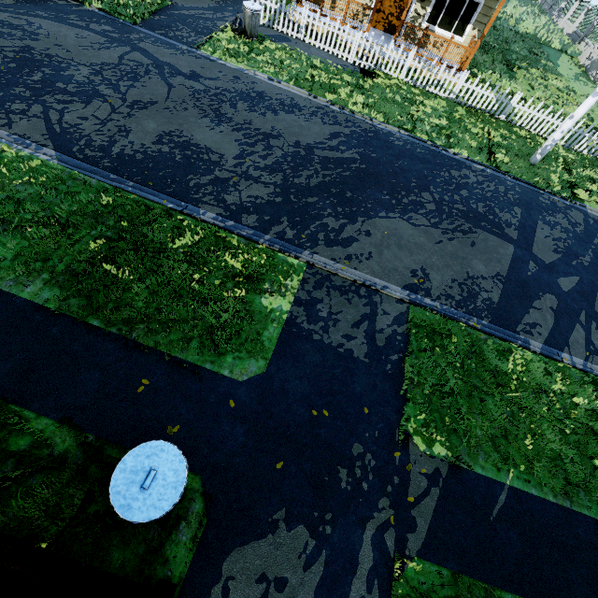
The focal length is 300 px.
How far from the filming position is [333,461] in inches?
161

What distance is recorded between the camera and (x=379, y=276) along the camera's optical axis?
6.38m

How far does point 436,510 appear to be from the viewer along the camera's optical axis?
13.3ft

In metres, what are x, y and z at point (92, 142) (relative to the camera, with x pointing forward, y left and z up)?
(6.55, 4.53, 3.43)

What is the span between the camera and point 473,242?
7.74m

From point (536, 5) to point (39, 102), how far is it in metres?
50.6

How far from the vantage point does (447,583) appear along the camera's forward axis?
366 centimetres

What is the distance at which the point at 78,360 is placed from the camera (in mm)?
4055

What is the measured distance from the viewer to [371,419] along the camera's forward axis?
4543 millimetres

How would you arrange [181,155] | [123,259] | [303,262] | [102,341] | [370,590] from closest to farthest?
[370,590] < [102,341] < [123,259] < [303,262] < [181,155]

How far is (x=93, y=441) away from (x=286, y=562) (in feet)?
8.77

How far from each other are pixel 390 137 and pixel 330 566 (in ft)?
35.6

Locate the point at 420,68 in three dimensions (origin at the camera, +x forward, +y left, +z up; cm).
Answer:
(1188, -484, 915)

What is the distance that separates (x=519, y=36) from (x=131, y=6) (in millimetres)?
27097

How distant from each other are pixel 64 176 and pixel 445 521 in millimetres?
8714

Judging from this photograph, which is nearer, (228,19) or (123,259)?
(123,259)

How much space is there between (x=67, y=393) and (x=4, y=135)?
5966mm

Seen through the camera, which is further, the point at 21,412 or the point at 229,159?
the point at 229,159

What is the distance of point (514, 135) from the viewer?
38.0 ft

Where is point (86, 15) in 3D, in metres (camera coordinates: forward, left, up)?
(9.59, 6.82, 9.09)

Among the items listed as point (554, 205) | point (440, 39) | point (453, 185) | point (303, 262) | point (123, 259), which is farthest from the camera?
point (440, 39)

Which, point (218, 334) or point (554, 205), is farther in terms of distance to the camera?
point (554, 205)

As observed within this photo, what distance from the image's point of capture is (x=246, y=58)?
1048 cm
